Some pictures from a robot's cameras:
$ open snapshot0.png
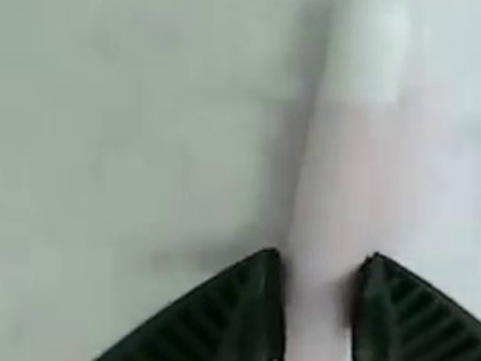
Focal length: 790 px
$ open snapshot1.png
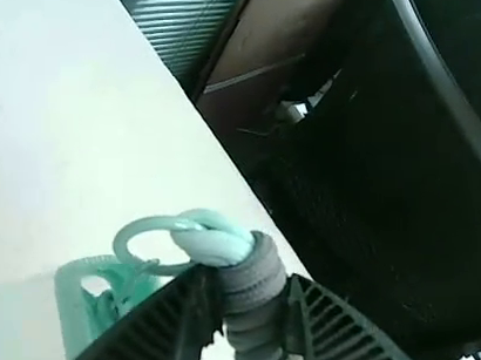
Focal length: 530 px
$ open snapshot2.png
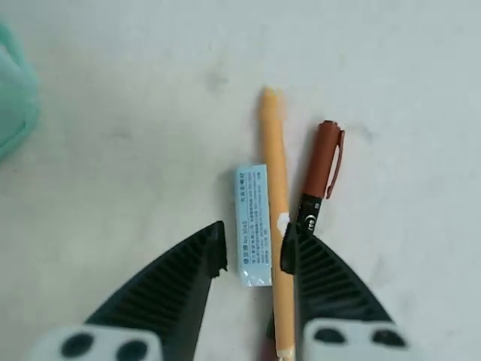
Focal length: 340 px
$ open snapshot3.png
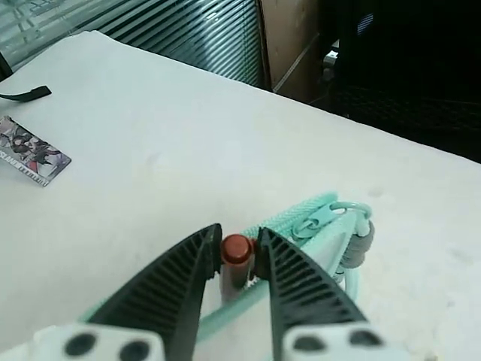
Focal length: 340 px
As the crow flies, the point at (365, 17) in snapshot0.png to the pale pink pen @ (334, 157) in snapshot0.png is 0.023 m.
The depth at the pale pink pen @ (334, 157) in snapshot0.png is 0.127 m.
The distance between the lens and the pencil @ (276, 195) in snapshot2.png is 0.183 m.
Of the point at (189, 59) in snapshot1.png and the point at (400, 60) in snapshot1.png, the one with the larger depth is the point at (189, 59) in snapshot1.png.
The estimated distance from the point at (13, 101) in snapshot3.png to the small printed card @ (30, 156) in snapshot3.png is 0.186 m.
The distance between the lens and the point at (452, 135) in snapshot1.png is 0.630 m.
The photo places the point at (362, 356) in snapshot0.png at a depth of 0.119 m.
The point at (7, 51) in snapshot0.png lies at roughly 0.131 m from the camera.
